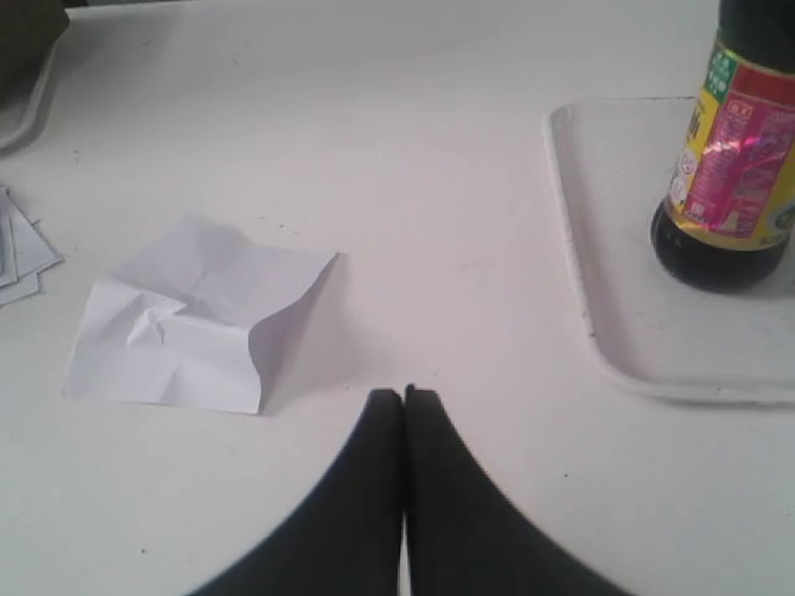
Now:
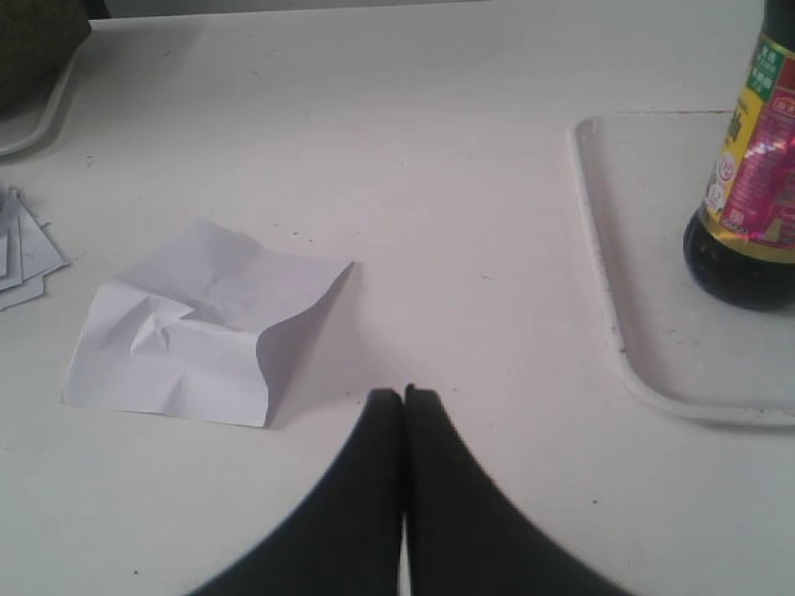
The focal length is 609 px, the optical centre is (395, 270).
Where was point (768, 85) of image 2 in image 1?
[722, 88]
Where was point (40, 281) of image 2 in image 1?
[35, 278]
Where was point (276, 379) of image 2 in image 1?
[267, 369]
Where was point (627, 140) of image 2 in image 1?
[600, 129]
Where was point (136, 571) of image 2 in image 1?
[142, 552]
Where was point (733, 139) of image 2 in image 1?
[693, 136]
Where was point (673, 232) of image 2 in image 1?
[643, 218]
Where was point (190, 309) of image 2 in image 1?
[183, 305]
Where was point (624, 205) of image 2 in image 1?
[596, 193]
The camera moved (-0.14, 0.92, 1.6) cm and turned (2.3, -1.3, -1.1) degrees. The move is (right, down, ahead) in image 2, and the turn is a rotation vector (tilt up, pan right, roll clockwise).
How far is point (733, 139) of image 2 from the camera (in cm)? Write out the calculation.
Match in image 1: (693, 136)
Lens distortion: small
With the camera's turn undone = (693, 136) rotated by (-2.3, 1.3, 1.1) degrees = (710, 166)
Shift in y = 166 - 139 = 27 px
Pixels from centre = 166 - 270 = -104 px
Depth = (focal length * move down - pixels from centre * move ahead) / shift = (609 * 0.92 - (-104) * 1.6) / 27 = (560.28 - (-166.4)) / 27 = 726.68 / 27 = 26.9 cm
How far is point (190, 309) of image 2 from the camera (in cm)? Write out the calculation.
Match in image 1: (183, 305)
Lens distortion: small
With the camera's turn undone = (183, 305) rotated by (-2.3, 1.3, 1.1) degrees = (197, 325)
Shift in y = 325 - 309 = 16 px
Pixels from centre = 325 - 270 = 55 px
Depth = (focal length * move down - pixels from centre * move ahead) / shift = (609 * 0.92 - 55 * 1.6) / 16 = (560.28 - 88) / 16 = 472.28 / 16 = 29.5 cm
